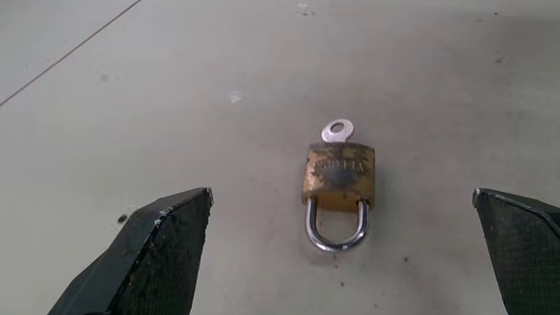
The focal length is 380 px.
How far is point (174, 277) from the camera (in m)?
0.075
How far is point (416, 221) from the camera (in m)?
0.120
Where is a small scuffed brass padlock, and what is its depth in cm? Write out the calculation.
Location: (339, 175)
Edges: (304, 183), (373, 187)
Apparent size = √((373 − 304)² + (187 − 183)²) = 69 px
True size ≈ 2.3 cm
Depth = focal length × true size ÷ apparent size = 380 × 2.3 ÷ 69 = 12.7 cm
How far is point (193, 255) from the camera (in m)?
0.086
